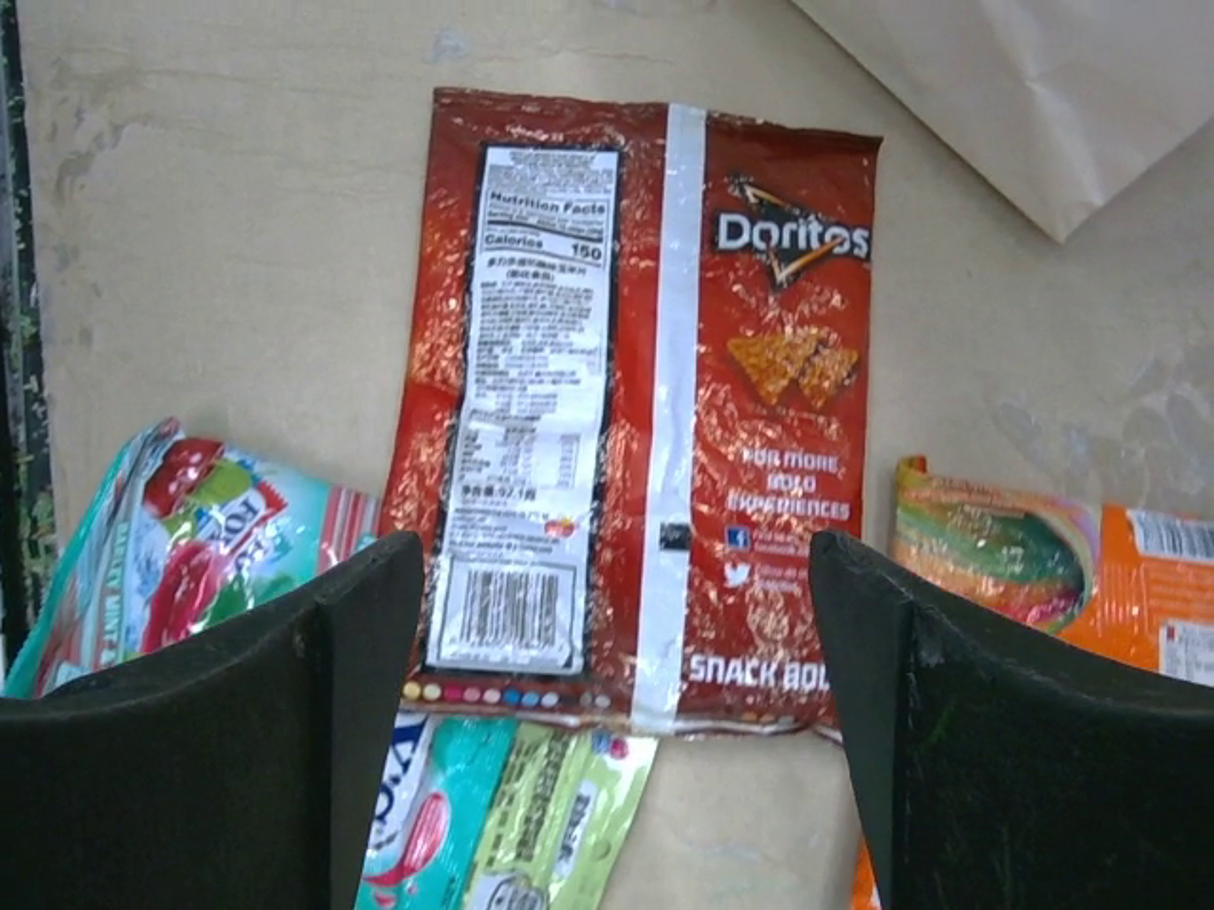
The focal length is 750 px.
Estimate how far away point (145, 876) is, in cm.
6.7
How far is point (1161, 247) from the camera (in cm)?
29.1
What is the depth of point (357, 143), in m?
0.30
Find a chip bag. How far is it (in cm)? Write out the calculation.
Pixel: (634, 412)
Edge pixels: (598, 725), (666, 105)
Apparent span = sqrt((666 - 598)^2 + (725 - 105)^2) = 624 px
Real span ≈ 23.8 cm
Distance = focal length * real span / apparent span = 750 * 23.8 / 624 = 28.6 cm
